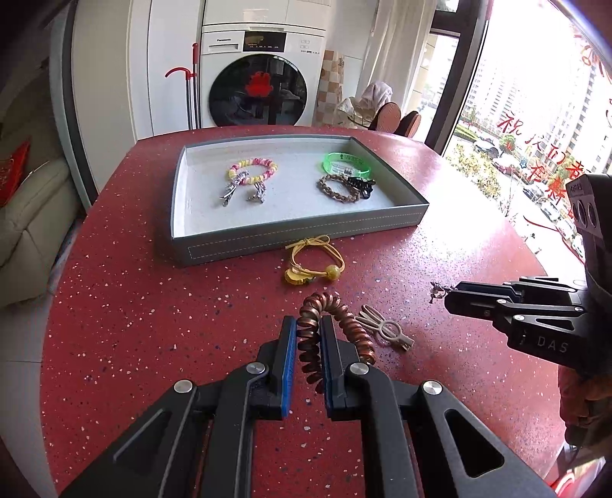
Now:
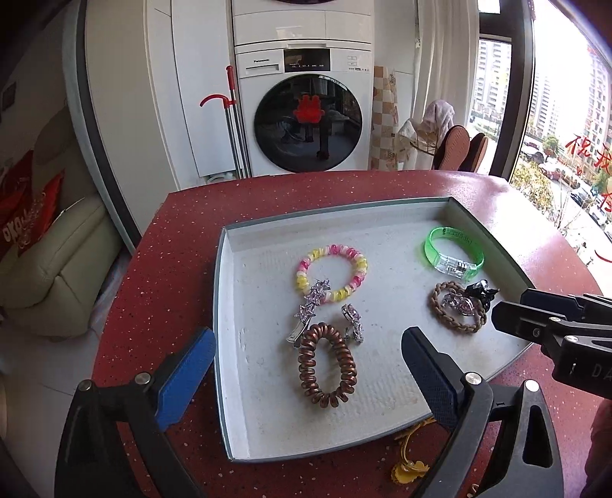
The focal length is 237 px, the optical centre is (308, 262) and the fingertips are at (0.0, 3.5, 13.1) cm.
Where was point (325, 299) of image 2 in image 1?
[245, 181]
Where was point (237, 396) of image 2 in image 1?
[181, 229]
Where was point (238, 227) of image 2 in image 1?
[194, 147]
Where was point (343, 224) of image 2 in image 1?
[266, 148]
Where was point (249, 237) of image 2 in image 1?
[200, 155]
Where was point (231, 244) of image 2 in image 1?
[187, 159]
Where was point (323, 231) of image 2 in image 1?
[251, 152]
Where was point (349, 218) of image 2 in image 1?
[271, 145]
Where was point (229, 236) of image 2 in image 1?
[187, 152]
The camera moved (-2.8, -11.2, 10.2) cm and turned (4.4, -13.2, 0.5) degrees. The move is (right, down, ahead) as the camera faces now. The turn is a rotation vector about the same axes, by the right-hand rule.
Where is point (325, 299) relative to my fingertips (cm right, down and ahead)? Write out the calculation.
Same point in image 1: (245, 181)
Lens distortion: too large to triangulate
Depth ≈ 19.7 cm
Right of the camera = (x - centre x) · depth / focal length = (325 - 308) · 19.7 / 237 = 1.4 cm
Down from the camera = (y - centre y) · depth / focal length = (299 - 262) · 19.7 / 237 = 3.1 cm
From the fingertips = (right, down, depth) - fingertips = (1.4, 3.1, 19.7) - (0.0, 3.5, 13.1) = (1.4, -0.4, 6.6) cm
Between the fingers? no
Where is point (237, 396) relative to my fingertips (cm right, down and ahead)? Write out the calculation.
Same point in image 1: (181, 229)
Lens distortion: too large to triangulate
Depth ≈ 14.4 cm
Right of the camera ≈ -5.1 cm
Down from the camera ≈ 9.6 cm
From the fingertips = (right, down, depth) - fingertips = (-5.1, 9.6, 14.4) - (0.0, 3.5, 13.1) = (-5.1, 6.1, 1.3) cm
Between the fingers? no
